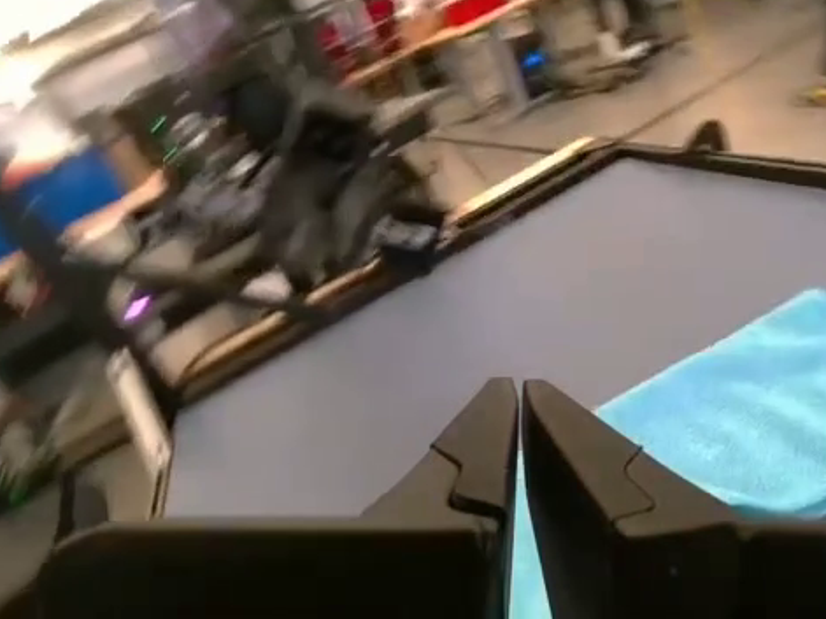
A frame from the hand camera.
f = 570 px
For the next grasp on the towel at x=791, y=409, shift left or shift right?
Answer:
right
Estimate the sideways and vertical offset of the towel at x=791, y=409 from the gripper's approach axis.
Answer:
right 0.201 meters, then down 0.132 meters
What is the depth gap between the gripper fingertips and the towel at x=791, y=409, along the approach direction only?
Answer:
approx. 0.217 meters
